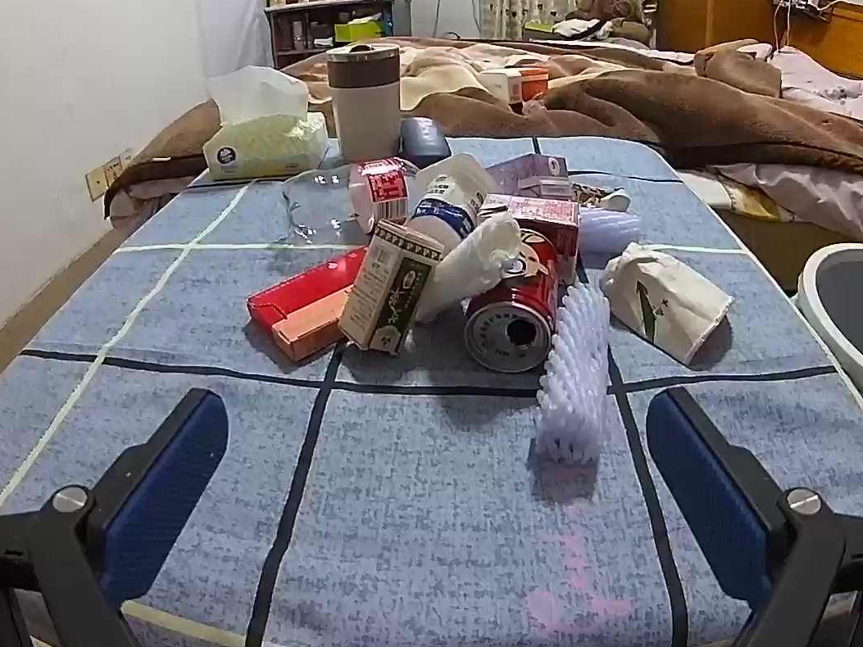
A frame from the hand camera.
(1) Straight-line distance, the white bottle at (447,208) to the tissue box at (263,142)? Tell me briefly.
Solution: About 285 millimetres apart.
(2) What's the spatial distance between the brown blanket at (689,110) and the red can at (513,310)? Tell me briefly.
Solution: I get 722 millimetres.
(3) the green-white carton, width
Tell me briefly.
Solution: About 39 millimetres.
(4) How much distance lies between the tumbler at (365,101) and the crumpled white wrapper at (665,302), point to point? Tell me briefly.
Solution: Looks like 388 millimetres.
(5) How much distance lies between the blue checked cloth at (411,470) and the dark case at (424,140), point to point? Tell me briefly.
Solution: approx 421 millimetres
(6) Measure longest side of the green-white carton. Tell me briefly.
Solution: Maybe 72 millimetres.
